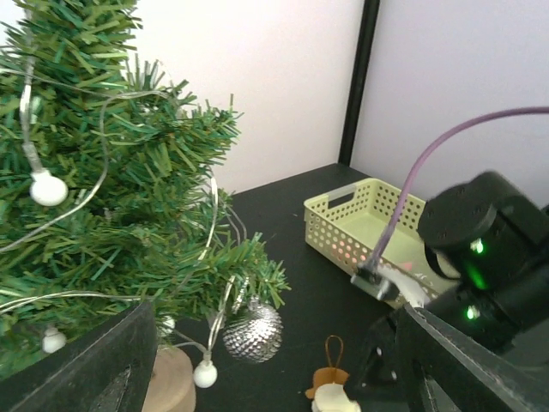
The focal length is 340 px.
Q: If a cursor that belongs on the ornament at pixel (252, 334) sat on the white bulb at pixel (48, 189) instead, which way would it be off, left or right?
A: left
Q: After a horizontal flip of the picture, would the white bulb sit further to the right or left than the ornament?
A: right
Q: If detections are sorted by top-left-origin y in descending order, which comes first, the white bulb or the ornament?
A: the ornament
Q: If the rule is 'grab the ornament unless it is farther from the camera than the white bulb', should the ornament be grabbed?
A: no
